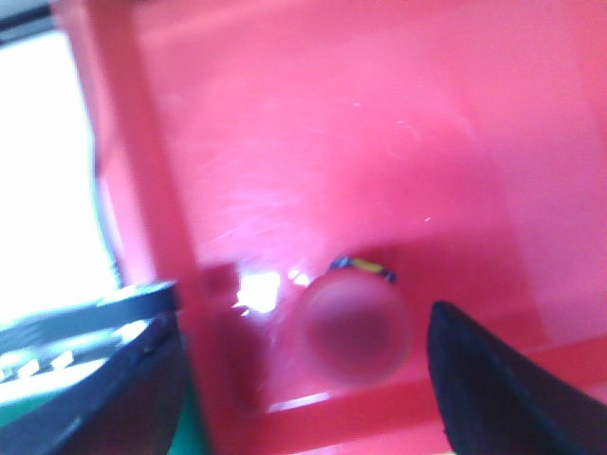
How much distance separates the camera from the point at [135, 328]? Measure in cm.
About 16.4 centimetres.

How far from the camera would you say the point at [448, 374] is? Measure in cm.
About 10.1 centimetres.

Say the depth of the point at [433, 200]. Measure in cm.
About 22.6 centimetres.

